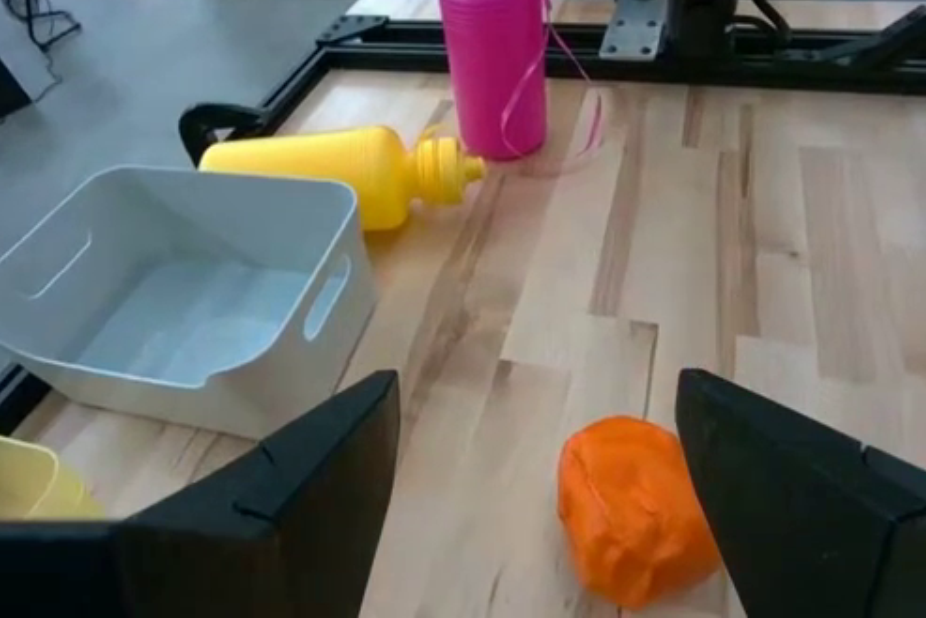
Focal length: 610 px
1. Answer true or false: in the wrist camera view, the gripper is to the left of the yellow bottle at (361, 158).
False.
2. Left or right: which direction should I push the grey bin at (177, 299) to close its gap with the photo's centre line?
Right.
